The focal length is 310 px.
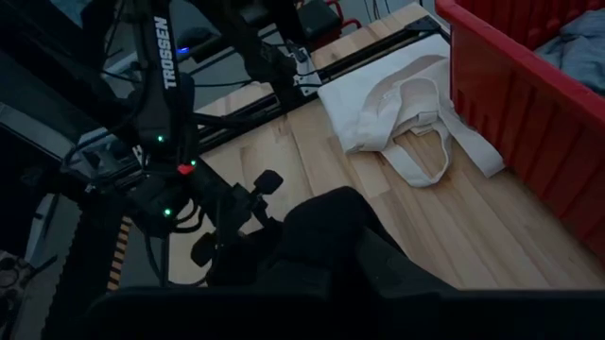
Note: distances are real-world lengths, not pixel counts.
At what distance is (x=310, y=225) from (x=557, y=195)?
420mm

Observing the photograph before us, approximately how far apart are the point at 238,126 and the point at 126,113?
243 millimetres

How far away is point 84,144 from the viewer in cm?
135.0

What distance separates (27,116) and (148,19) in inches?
50.49

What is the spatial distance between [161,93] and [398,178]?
15.91 inches

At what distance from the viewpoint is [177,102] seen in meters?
0.421

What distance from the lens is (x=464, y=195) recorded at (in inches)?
19.28

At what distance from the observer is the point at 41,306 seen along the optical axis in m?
1.829

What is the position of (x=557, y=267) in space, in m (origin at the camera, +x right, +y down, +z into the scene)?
(0.330, 0.126, 0.396)

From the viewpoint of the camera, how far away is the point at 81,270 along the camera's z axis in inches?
73.67

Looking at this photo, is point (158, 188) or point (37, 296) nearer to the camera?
point (158, 188)

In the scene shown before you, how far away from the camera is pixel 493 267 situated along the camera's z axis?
42.2 cm

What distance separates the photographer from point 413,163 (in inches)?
20.98

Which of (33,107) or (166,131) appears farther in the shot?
(33,107)

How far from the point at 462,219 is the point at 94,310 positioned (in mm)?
515

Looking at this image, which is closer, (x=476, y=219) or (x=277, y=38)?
(x=476, y=219)

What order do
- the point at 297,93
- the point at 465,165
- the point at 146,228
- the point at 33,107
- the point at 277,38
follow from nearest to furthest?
the point at 146,228
the point at 465,165
the point at 297,93
the point at 277,38
the point at 33,107

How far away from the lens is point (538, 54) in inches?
19.85

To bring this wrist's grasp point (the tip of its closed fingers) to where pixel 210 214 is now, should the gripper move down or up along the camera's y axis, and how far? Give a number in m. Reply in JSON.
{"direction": "down", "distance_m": 0.046}

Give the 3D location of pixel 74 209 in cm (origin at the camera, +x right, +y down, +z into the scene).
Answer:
(-172.9, 28.2, 227.2)

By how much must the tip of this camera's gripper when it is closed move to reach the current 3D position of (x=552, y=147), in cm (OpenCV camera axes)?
(26.7, -4.5, 23.0)

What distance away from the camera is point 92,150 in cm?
133.6

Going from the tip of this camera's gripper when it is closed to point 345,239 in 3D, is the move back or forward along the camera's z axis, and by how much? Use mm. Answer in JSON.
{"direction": "back", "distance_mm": 26}

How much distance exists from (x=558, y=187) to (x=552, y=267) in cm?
11.5

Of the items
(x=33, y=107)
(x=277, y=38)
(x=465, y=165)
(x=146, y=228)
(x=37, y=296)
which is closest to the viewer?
(x=146, y=228)

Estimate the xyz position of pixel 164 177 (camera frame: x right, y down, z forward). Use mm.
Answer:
(-194, 8, 421)

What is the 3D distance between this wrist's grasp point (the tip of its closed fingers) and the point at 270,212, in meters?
0.512
